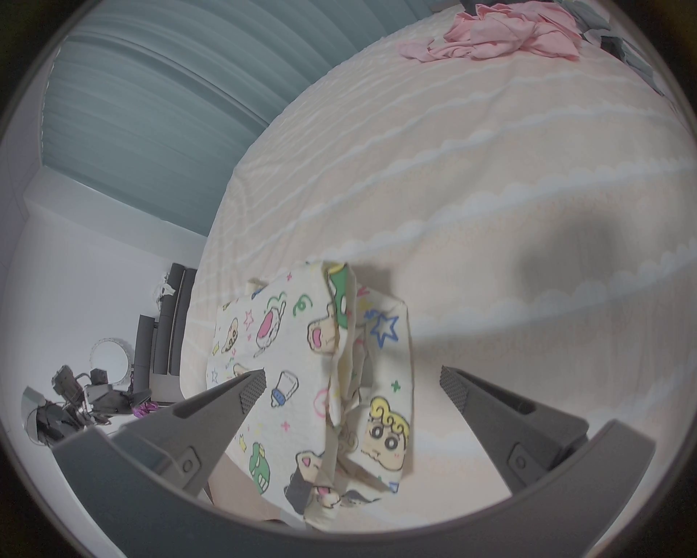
Prompt: Tell me how far it is between the point at (414, 366) and the point at (457, 310). Use centimeters. Round it.
Response: 5 centimeters

Prompt: Do you think the point at (457, 310) or the point at (437, 121) is closer to the camera?
Response: the point at (457, 310)

Prompt: How long would a straight line from the point at (184, 242) to the point at (219, 144) be, in centimeters? Round it.
Response: 131 centimeters

Prompt: Please report the distance between the lens and the point at (414, 366). Use centimeters. Round it.
Response: 12 centimeters

Prompt: Where along the depth axis is the point at (457, 120), counting from the camera, in centimeters? Round it.
Response: 14 centimeters

Prompt: distance camera the point at (275, 204)
Use centimeters. Round it.
Response: 34 centimeters

